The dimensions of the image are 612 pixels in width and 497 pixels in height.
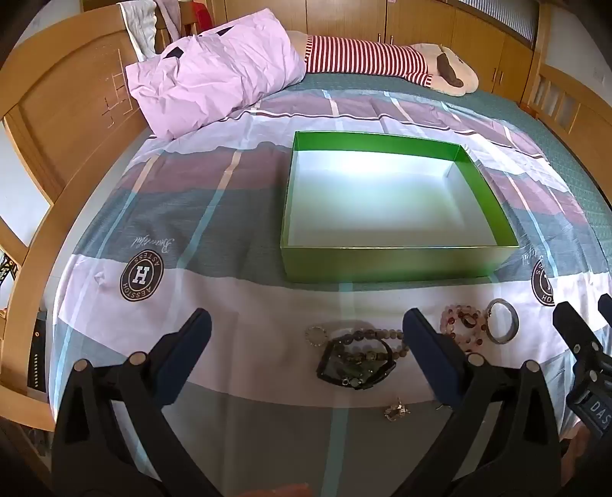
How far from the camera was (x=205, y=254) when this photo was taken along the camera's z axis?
0.942 ft

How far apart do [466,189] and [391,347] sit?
0.882 feet

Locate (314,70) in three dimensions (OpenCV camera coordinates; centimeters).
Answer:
(3.3, -68.2, 75.0)

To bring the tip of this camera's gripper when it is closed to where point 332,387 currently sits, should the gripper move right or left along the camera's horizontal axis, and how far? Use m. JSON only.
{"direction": "right", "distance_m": 0.026}

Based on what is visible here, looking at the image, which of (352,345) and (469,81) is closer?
(352,345)

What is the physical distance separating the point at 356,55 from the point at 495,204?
842mm

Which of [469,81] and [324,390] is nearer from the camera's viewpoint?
[324,390]

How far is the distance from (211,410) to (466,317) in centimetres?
29.9

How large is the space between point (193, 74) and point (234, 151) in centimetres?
29.6

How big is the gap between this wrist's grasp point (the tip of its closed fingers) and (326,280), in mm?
128

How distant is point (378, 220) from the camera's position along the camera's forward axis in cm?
30.9

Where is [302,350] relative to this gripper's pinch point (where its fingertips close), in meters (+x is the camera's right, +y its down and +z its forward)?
(-0.003, 0.072, 0.087)

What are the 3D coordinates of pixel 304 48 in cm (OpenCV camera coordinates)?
(-0.6, -75.4, 68.1)

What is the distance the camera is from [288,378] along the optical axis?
201mm

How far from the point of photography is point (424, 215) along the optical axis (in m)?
0.312

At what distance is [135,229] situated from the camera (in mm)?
317

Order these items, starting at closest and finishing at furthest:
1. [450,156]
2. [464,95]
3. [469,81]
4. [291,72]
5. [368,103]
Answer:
[450,156]
[368,103]
[291,72]
[469,81]
[464,95]

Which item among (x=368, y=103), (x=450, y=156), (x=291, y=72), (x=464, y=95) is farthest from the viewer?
(x=464, y=95)

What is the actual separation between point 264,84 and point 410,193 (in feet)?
1.654

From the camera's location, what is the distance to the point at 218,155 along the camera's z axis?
418mm

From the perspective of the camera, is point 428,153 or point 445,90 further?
point 445,90

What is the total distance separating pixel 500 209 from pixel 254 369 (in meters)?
0.347

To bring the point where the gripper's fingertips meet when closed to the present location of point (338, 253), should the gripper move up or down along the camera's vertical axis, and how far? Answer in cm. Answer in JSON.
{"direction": "up", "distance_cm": 2.5}

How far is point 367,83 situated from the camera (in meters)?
0.680

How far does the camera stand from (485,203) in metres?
0.255

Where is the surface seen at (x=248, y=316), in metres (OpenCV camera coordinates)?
(-0.062, 0.079, 0.239)

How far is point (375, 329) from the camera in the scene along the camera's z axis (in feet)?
0.743
